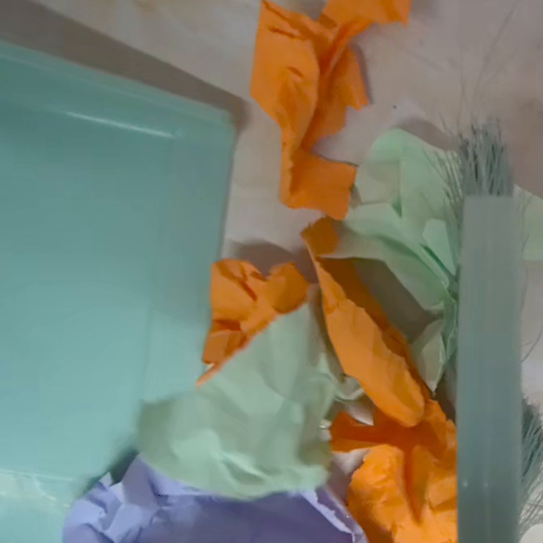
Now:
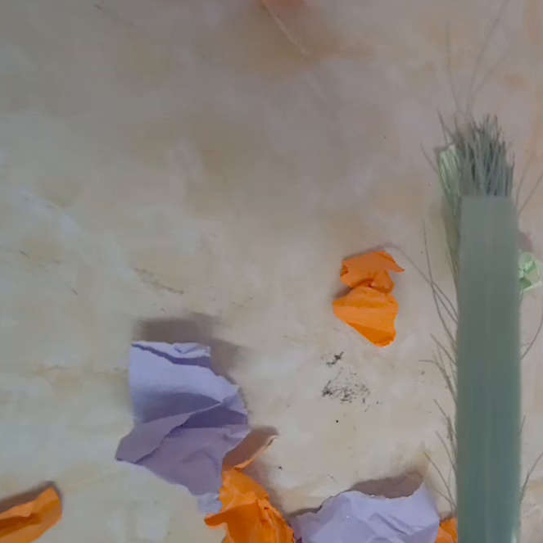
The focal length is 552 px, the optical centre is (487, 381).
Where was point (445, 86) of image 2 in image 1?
out of view
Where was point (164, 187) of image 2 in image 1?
out of view
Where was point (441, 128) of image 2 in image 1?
out of view
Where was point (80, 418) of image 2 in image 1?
out of view
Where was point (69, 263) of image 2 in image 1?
out of view
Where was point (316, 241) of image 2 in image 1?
out of view
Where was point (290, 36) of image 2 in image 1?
out of view
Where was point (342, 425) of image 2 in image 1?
out of view
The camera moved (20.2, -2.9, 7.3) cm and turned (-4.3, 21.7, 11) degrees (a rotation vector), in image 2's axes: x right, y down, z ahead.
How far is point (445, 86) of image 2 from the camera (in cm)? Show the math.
Match in image 1: out of view, so can't triangulate
Estimated depth ≈ 29.7 cm
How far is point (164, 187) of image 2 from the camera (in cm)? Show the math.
Match in image 1: out of view, so can't triangulate
Estimated depth ≈ 22.1 cm
